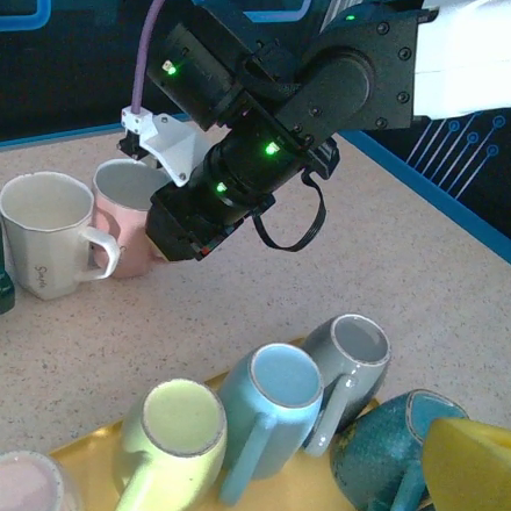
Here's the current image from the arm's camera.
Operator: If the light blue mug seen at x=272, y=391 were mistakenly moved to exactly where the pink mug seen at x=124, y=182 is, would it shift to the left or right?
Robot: left
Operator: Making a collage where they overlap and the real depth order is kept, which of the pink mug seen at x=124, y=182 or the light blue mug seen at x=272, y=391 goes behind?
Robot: the pink mug
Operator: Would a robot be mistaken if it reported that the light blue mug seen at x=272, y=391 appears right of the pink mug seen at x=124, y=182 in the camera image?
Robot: no
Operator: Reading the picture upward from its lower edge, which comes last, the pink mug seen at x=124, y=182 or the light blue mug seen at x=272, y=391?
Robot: the pink mug
